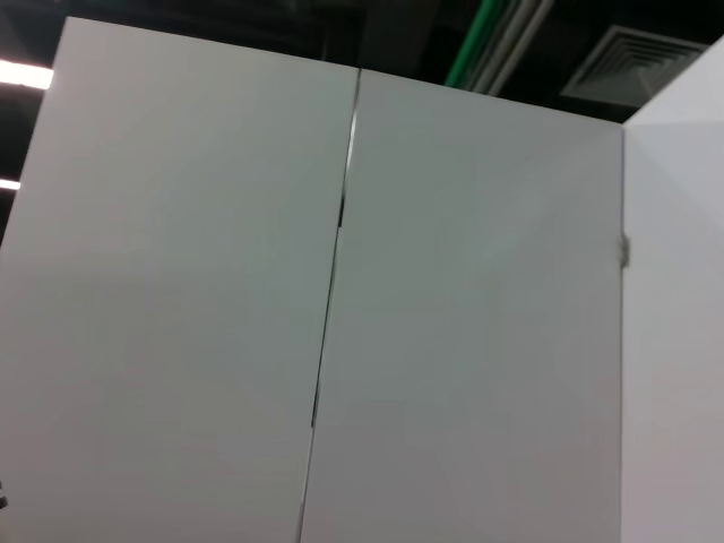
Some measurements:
What's the camera depth reading for the green pipe at 476,45? Round it. Say it as you would aloud.
Three hundred thirty-five centimetres

The square air vent at 634,61 is how far from the camera? Round it. Say it as you would aloud.
Three hundred sixty-six centimetres

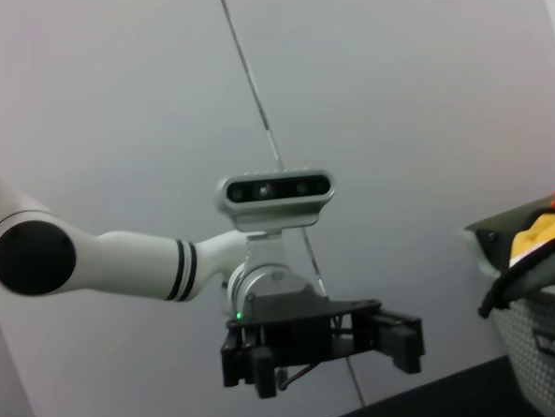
What's the camera depth reading for the box at 544,354? Round it. Say it as you would aloud.
Forty-nine centimetres

The surface at 257,134 is how far from the camera? Round it. Say it as you would aloud.
Seventy-two centimetres

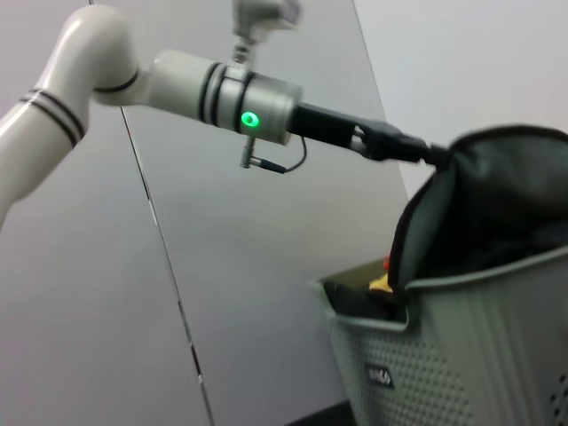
What's the camera depth reading for the storage box at 462,354? Round it. Say it as you would aloud.
Forty centimetres

The surface at 128,293 is how far from the camera? Round it. Say it as you would aloud.
Seventy-two centimetres

